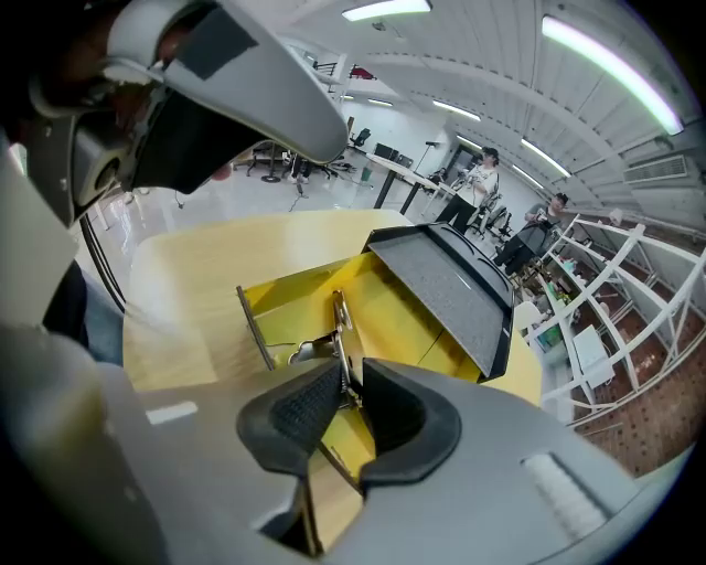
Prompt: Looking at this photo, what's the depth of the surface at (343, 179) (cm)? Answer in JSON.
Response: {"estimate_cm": 718.7}

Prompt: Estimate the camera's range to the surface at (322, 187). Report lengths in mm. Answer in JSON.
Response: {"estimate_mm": 5848}

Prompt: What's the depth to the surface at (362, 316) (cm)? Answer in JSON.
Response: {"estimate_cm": 49.4}

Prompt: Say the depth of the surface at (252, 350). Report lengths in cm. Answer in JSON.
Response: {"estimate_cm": 33.6}

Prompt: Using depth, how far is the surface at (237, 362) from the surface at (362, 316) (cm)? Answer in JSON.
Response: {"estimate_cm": 34.9}

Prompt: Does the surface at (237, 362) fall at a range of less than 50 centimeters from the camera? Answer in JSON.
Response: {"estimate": true}

